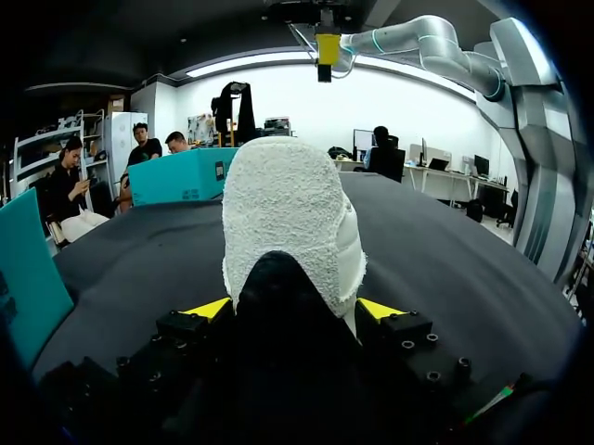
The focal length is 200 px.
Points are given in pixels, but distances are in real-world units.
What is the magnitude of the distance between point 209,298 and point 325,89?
11.415 ft

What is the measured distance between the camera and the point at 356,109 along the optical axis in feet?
8.981

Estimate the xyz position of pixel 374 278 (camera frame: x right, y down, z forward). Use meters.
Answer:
(0.077, 0.050, 0.175)

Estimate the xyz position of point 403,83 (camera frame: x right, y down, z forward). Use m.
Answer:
(1.950, -2.597, 2.429)

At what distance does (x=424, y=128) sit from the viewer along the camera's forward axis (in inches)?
106.18

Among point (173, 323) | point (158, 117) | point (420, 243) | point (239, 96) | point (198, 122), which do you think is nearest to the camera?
point (173, 323)

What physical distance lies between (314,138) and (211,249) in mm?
3146

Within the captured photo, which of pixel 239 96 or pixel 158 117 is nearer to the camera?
pixel 239 96

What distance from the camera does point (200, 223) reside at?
32.1 cm

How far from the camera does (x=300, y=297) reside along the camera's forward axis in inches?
3.19

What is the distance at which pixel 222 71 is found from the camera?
2501mm

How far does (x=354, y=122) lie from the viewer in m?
2.827

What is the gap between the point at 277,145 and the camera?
0.087m

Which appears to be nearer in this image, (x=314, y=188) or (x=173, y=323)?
(x=173, y=323)

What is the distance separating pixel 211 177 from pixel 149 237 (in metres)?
0.269

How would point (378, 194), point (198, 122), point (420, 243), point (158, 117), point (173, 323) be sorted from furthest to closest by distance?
point (198, 122) > point (158, 117) > point (378, 194) > point (420, 243) > point (173, 323)

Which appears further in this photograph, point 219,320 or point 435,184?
point 435,184

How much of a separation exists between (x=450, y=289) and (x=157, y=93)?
160.37 inches

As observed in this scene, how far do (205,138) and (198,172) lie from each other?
3333mm

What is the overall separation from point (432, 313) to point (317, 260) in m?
0.122

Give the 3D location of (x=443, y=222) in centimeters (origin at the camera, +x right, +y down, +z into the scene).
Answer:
(29.2, -1.0, 30.8)

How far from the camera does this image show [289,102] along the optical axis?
276.7 cm

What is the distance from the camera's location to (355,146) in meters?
2.841
